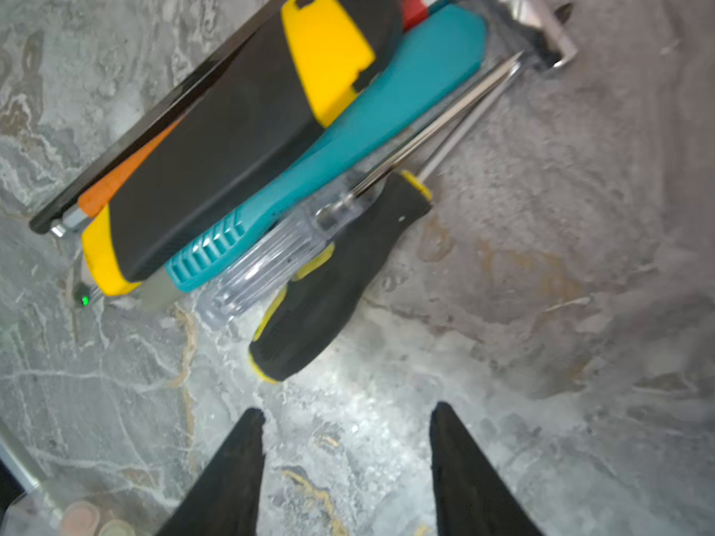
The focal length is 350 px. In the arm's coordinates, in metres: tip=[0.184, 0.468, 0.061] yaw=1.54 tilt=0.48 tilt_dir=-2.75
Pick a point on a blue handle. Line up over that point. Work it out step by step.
Blue handle: pixel (439, 55)
Where the gripper would land: (360, 358)
Offset right in the picture ≈ 0.029 m
Offset up in the picture ≈ 0.105 m
Picture right, in the arm's axes = (cos(yaw), sin(yaw)) = (cos(1.54), sin(1.54)) = (0.031, 1.000)
Picture up, in the arm's axes = (-sin(yaw), cos(yaw)) = (-1.000, 0.031)
Move = offset right × picture right + offset up × picture up = 0.029 × (0.031, 1.000) + 0.105 × (-1.000, 0.031) = (-0.104, 0.032) m
Goal = tip + move = (0.184, 0.468) + (-0.104, 0.032) = (0.080, 0.500) m
Length of the move = √((-0.104)² + 0.032²) = 0.109 m
Lined up already (within 0.02 m)? 0.109 ≥ 0.02, so no
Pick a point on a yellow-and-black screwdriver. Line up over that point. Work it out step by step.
Yellow-and-black screwdriver: pixel (309, 312)
Where the gripper would land: (360, 358)
Offset right in the picture ≈ -0.014 m
Offset up in the picture ≈ 0.024 m
Picture right, in the arm's axes = (cos(yaw), sin(yaw)) = (cos(1.54), sin(1.54)) = (0.031, 1.000)
Picture up, in the arm's axes = (-sin(yaw), cos(yaw)) = (-1.000, 0.031)
Move = offset right × picture right + offset up × picture up = -0.014 × (0.031, 1.000) + 0.024 × (-1.000, 0.031) = (-0.024, -0.013) m
Goal = tip + move = (0.184, 0.468) + (-0.024, -0.013) = (0.160, 0.455) m
Length of the move = √((-0.024)² + (-0.013)²) = 0.027 m
Lined up already (within 0.02 m)? 0.027 ≥ 0.02, so no
